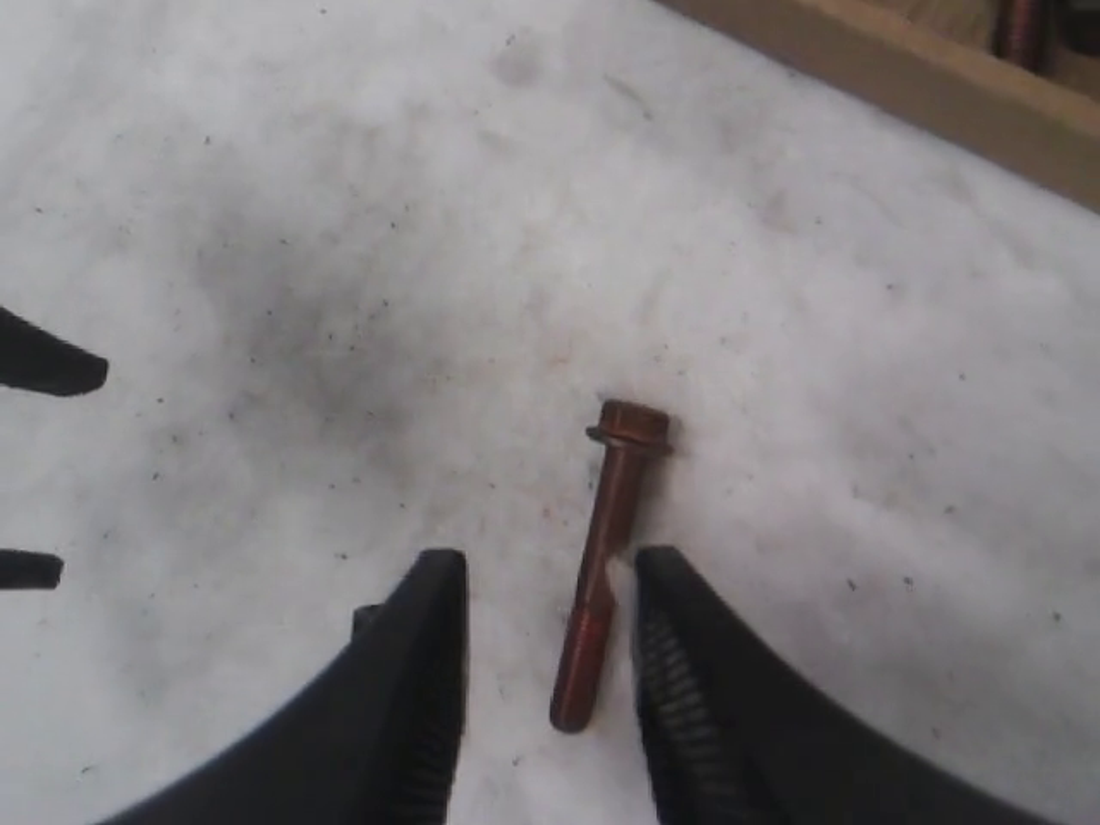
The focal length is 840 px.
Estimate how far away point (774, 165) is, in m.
0.195
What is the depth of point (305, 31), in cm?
23.3
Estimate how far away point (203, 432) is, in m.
0.232
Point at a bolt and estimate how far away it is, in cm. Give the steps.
Location: (602, 550)
Edges: (593, 708), (634, 403)
Span in pixels = √((634 − 593)² + (708 − 403)²) = 308 px
True span ≈ 7.1 cm
Distance = focal length × true span ÷ span in pixels = 840 × 7.1 ÷ 308 = 19.4 cm
